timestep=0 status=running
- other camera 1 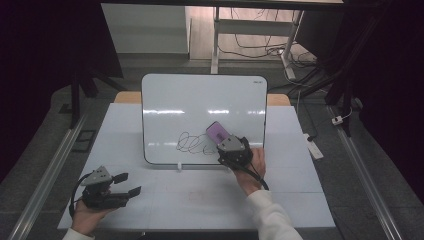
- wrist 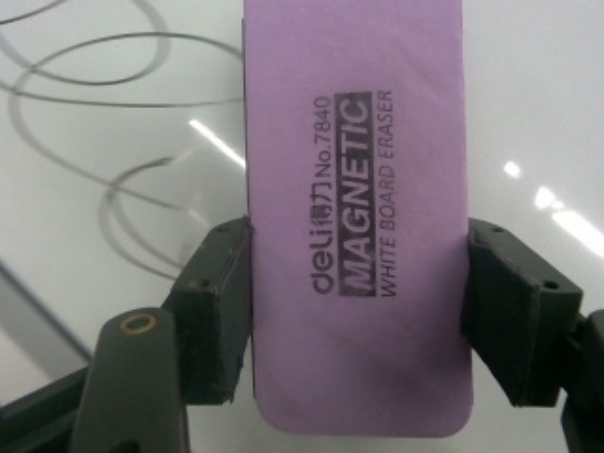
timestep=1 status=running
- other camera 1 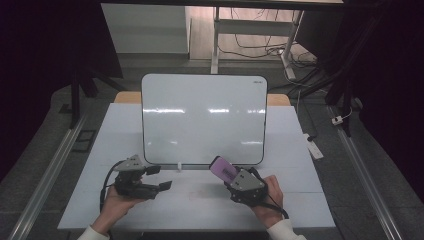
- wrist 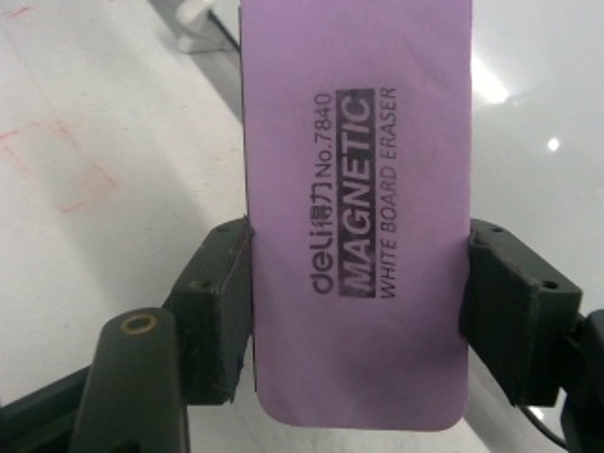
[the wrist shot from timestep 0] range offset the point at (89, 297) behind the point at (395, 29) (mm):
44
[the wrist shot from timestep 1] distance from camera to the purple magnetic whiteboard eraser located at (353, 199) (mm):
84
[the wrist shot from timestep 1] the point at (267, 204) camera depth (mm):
87
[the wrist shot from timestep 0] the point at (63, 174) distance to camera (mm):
134
